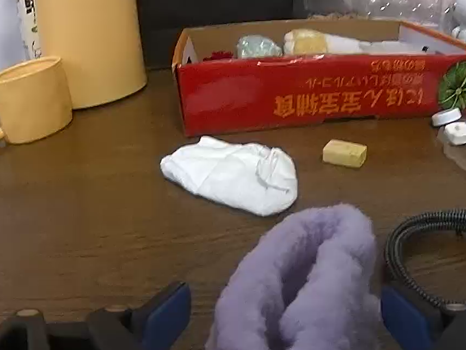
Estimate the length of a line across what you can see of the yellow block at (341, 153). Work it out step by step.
True size ≈ 3.6 cm
Edge pixels: (322, 150), (366, 158)
Apparent size = sqrt((366 - 322)^2 + (158 - 150)^2) = 45 px
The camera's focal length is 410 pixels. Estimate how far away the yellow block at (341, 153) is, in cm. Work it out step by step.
Distance = focal length * true size / apparent size = 410 * 3.6 / 45 = 32.8 cm
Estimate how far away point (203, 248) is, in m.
0.240
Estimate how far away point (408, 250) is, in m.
0.235
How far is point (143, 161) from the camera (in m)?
0.339
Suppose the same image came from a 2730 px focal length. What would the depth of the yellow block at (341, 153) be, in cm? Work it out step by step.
Distance = focal length * true size / apparent size = 2730 * 3.6 / 45 = 218.4 cm
